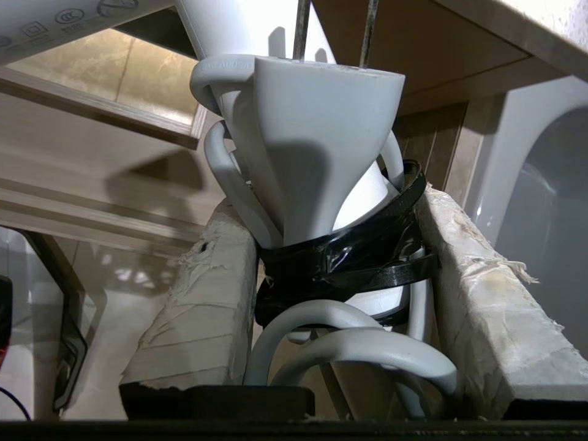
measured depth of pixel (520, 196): 105.9 centimeters
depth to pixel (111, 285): 102.0 centimeters
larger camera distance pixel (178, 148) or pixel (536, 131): pixel (178, 148)
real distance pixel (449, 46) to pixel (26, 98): 69.8 centimeters
